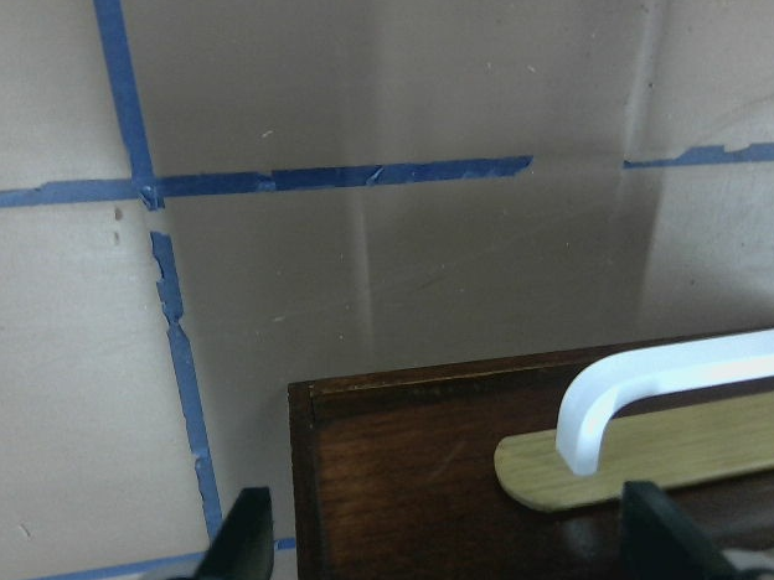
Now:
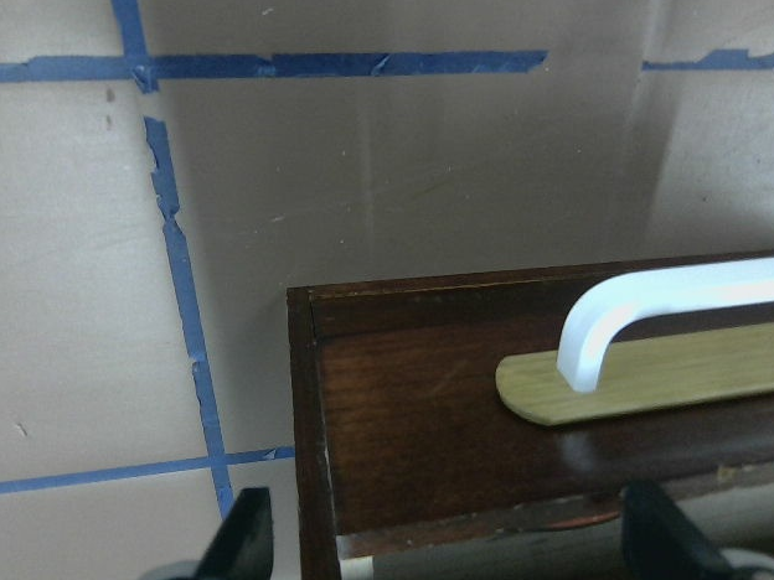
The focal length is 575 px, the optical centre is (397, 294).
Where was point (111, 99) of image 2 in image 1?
[118, 217]
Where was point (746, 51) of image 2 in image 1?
[722, 147]
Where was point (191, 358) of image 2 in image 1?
[194, 455]
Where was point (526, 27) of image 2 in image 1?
[511, 136]
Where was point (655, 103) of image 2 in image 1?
[638, 197]
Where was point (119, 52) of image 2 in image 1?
[127, 175]
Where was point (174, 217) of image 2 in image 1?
[178, 322]
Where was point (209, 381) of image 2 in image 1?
[211, 476]
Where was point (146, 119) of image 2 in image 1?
[153, 234]
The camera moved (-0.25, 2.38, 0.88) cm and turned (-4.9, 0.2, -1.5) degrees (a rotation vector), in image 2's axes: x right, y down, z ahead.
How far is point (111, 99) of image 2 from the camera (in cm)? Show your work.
Same point in image 1: (118, 217)
Lens distortion: small
With the camera's turn undone = (118, 217) rotated by (4.9, -0.2, 1.5) degrees = (114, 159)
Shift in y = 159 − 99 = 60 px
Pixels from centre = 159 − 294 = -135 px
Depth = (focal length × move down − pixels from centre × move ahead) ÷ shift = (575 × 2.38 − (-135) × 0.88) ÷ 60 = (1368.5 − (-118.8)) ÷ 60 = 1487.3 ÷ 60 = 24.8 cm
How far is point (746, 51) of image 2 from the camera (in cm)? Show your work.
Same point in image 1: (722, 147)
Lens distortion: small
With the camera's turn undone = (722, 147) rotated by (4.9, -0.2, 1.5) degrees = (732, 103)
Shift in y = 103 − 51 = 52 px
Pixels from centre = 103 − 294 = -191 px
Depth = (focal length × move down − pixels from centre × move ahead) ÷ shift = (575 × 2.38 − (-191) × 0.88) ÷ 52 = (1368.5 − (-168.08)) ÷ 52 = 1536.58 ÷ 52 = 29.5 cm
